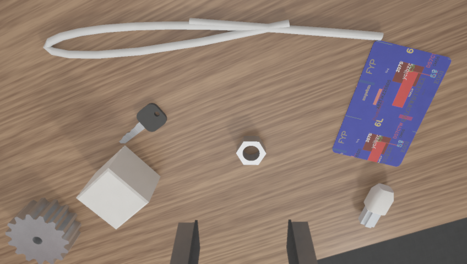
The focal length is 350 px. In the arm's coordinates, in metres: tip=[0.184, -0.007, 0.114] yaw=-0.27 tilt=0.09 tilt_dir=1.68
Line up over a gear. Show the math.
Gear: pixel (43, 231)
Spot straight below the gripper: (247, 100)
Error right in the picture ≈ -0.164 m
Error up in the picture ≈ -0.102 m
Picture right, in the arm's axes = (cos(yaw), sin(yaw)) = (cos(-0.27), sin(-0.27)) = (0.964, -0.267)
Picture up, in the arm's axes = (-sin(yaw), cos(yaw)) = (0.267, 0.964)
Move = error right · picture right + error up · picture up = -0.164 · (0.964, -0.267) + (-0.102) · (0.267, 0.964) = (-0.185, -0.055) m
Target = tip + move = (0.184, -0.007) + (-0.185, -0.055) = (-0.001, -0.062) m
Length of the move = √((-0.185)² + (-0.055)²) = 0.193 m
Lined up to begin with (within 0.02 m)? 0.193 ≥ 0.02, so no
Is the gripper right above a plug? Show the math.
Plug: pixel (376, 204)
Spot straight below the gripper: (247, 100)
Error right in the picture ≈ 0.098 m
Error up in the picture ≈ -0.079 m
Picture right, in the arm's axes = (cos(yaw), sin(yaw)) = (cos(-0.27), sin(-0.27)) = (0.964, -0.267)
Picture up, in the arm's axes = (-sin(yaw), cos(yaw)) = (0.267, 0.964)
Move = error right · picture right + error up · picture up = 0.098 · (0.964, -0.267) + (-0.079) · (0.267, 0.964) = (0.073, -0.102) m
Target = tip + move = (0.184, -0.007) + (0.073, -0.102) = (0.257, -0.109) m
Length of the move = √(0.073² + (-0.102)²) = 0.125 m
Lined up (within 0.02 m)? 0.125 ≥ 0.02, so no
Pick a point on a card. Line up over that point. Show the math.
Card: pixel (390, 103)
Spot straight below the gripper: (247, 100)
Error right in the picture ≈ 0.100 m
Error up in the picture ≈ -0.001 m
Picture right, in the arm's axes = (cos(yaw), sin(yaw)) = (cos(-0.27), sin(-0.27)) = (0.964, -0.267)
Picture up, in the arm's axes = (-sin(yaw), cos(yaw)) = (0.267, 0.964)
Move = error right · picture right + error up · picture up = 0.100 · (0.964, -0.267) + (-0.001) · (0.267, 0.964) = (0.096, -0.028) m
Target = tip + move = (0.184, -0.007) + (0.096, -0.028) = (0.280, -0.035) m
Length of the move = √(0.096² + (-0.028)²) = 0.100 m
Lined up to begin with (within 0.02 m)? 0.100 ≥ 0.02, so no
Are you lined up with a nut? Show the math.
Nut: pixel (253, 157)
Spot straight below the gripper: (247, 100)
Error right in the picture ≈ 0.004 m
Error up in the picture ≈ -0.044 m
Picture right, in the arm's axes = (cos(yaw), sin(yaw)) = (cos(-0.27), sin(-0.27)) = (0.964, -0.267)
Picture up, in the arm's axes = (-sin(yaw), cos(yaw)) = (0.267, 0.964)
Move = error right · picture right + error up · picture up = 0.004 · (0.964, -0.267) + (-0.044) · (0.267, 0.964) = (-0.008, -0.043) m
Target = tip + move = (0.184, -0.007) + (-0.008, -0.043) = (0.176, -0.050) m
Length of the move = √((-0.008)² + (-0.043)²) = 0.044 m
Lined up (within 0.02 m)? 0.044 ≥ 0.02, so no
